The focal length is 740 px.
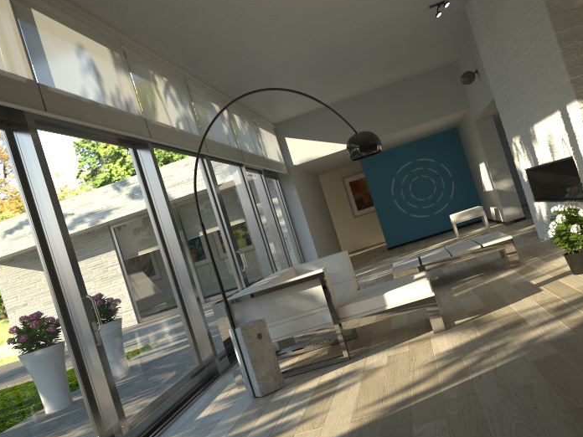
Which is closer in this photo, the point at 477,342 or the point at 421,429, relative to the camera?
the point at 421,429

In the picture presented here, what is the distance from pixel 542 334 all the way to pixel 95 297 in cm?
270

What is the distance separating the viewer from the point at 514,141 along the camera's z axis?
8893 millimetres

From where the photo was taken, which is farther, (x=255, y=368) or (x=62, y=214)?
(x=255, y=368)

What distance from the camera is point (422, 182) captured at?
16.9m

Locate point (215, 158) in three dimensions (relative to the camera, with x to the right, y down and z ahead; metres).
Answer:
(-0.89, -0.70, 8.71)

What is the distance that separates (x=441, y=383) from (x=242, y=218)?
560cm

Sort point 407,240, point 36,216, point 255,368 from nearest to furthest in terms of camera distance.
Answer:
point 36,216 < point 255,368 < point 407,240

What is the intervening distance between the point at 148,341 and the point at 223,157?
3.82 m

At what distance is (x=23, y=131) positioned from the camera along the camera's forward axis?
4.43 metres

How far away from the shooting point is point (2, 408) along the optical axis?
3.53 m

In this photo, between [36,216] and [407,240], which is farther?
[407,240]

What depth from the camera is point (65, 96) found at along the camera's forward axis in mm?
4810

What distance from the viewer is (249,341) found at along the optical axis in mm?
4828

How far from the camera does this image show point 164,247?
6.25m

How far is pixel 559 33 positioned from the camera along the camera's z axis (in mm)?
5721

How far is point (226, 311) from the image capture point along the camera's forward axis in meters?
5.29

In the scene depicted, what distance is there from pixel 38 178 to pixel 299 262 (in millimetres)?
9285

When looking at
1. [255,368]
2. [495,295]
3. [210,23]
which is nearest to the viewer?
[255,368]

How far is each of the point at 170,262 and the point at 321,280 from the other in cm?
164

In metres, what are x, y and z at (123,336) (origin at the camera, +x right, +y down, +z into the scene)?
(-1.12, 0.79, 4.91)

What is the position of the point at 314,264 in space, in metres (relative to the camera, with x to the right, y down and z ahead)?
(0.22, 0.46, 7.26)

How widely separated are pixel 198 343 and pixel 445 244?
7832 millimetres
